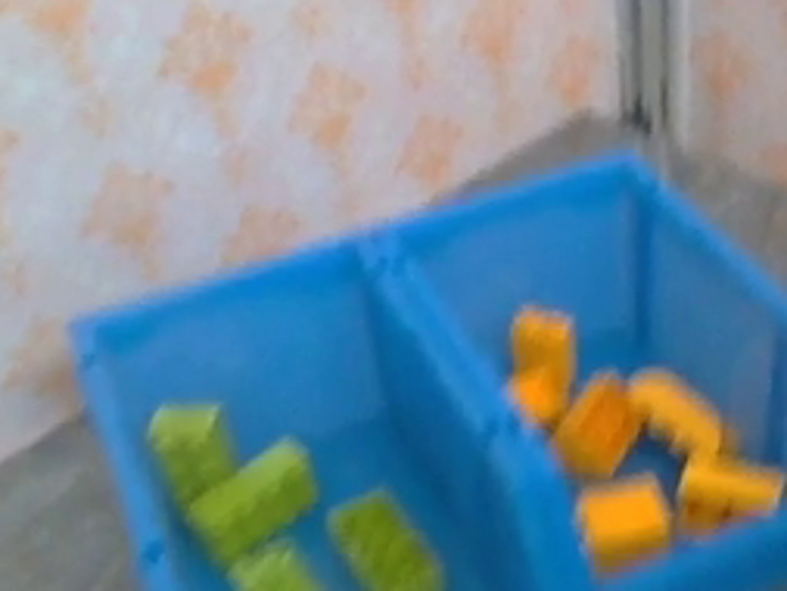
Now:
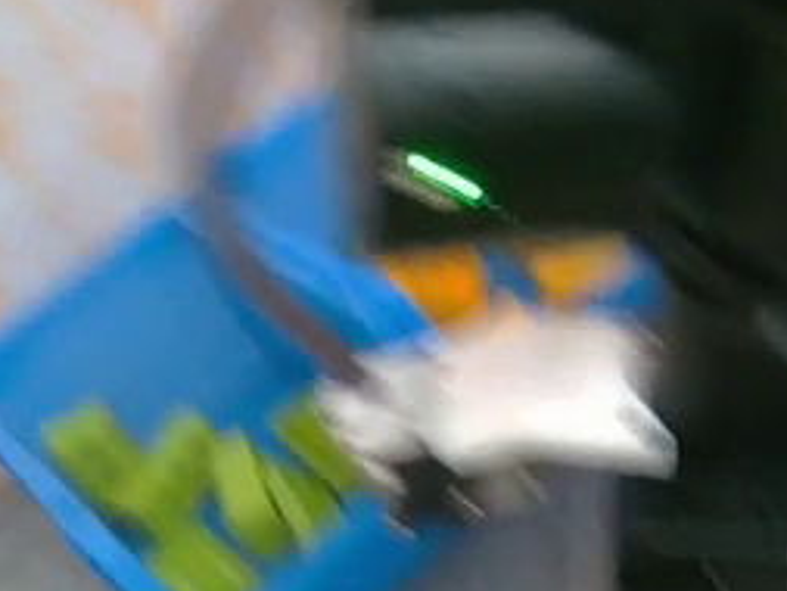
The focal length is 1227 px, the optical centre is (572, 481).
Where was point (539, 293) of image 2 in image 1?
[679, 488]
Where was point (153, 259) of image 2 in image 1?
[321, 285]
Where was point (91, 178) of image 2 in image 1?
[287, 147]
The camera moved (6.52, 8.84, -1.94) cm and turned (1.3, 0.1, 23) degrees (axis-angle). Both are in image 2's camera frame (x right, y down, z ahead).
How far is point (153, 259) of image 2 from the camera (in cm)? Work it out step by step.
In image 1: (321, 285)
Lens distortion: small
Corrected for the turn = (321, 285) rotated by (-1.3, -0.1, -23) degrees = (268, 426)
Disparity in y = 426 - 259 = 167 px
Pixels from centre = 426 - 481 = -55 px
Depth = (focal length * move down - pixels from centre * move ahead) / disparity = (1227 * 8.84 - (-55) * (-1.94)) / 167 = (10846.68 - 106.7) / 167 = 10739.98 / 167 = 64.3 cm
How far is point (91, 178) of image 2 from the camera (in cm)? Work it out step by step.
In image 1: (287, 147)
Lens distortion: small
Corrected for the turn = (287, 147) rotated by (-1.3, -0.1, -23) degrees = (184, 313)
Disparity in y = 313 - 178 = 135 px
Pixels from centre = 313 - 481 = -168 px
Depth = (focal length * move down - pixels from centre * move ahead) / disparity = (1227 * 8.84 - (-168) * (-1.94)) / 135 = (10846.68 - 325.92) / 135 = 10520.76 / 135 = 77.9 cm
